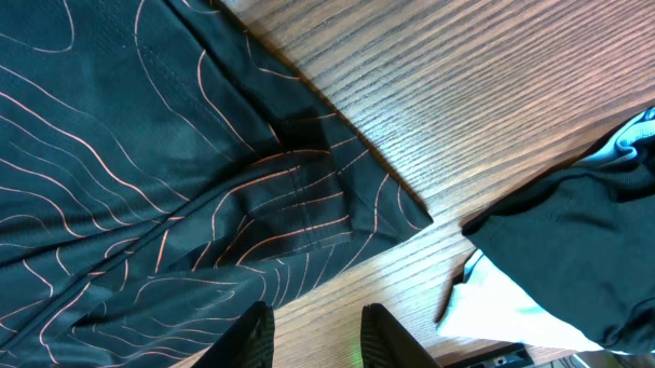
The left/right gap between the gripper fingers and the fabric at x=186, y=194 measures 62 mm to the left.
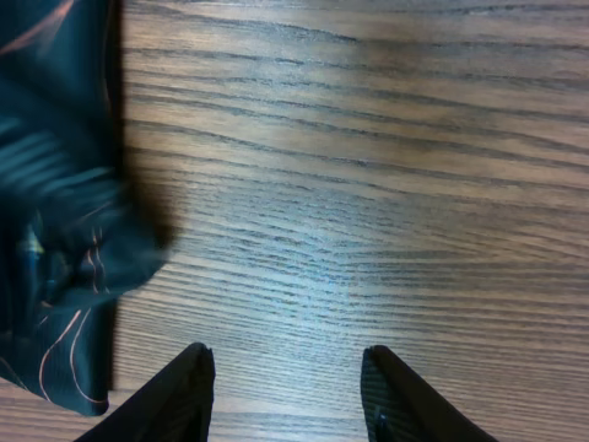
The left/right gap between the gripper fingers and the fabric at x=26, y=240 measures 100 mm to the left.
